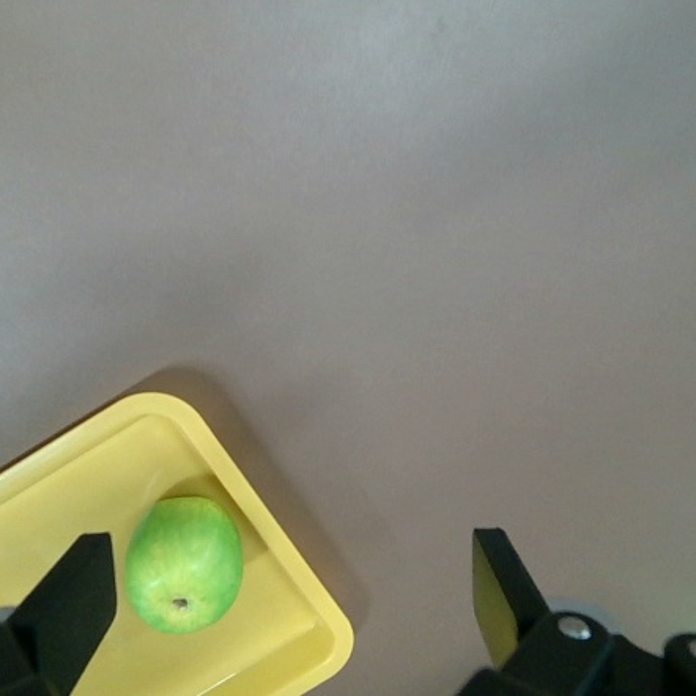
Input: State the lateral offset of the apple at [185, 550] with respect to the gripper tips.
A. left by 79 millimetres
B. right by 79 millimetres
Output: A
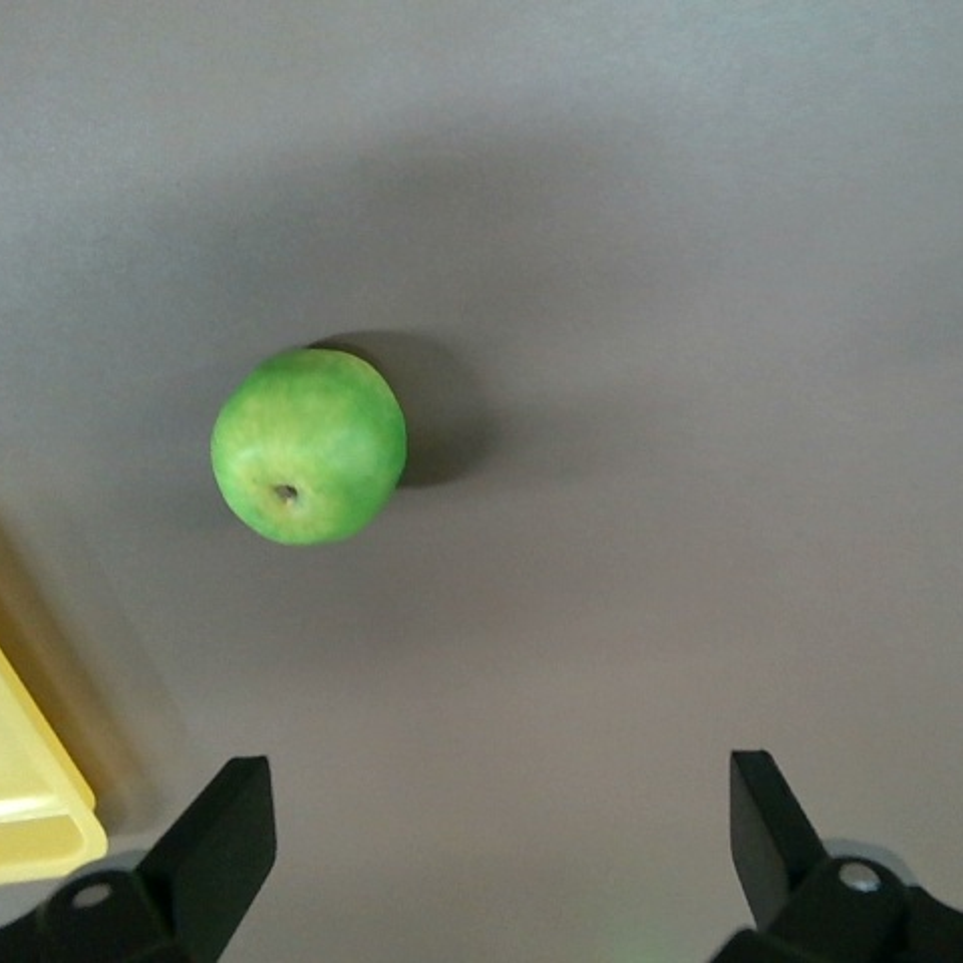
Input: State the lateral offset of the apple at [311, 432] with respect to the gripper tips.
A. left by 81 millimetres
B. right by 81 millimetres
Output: A
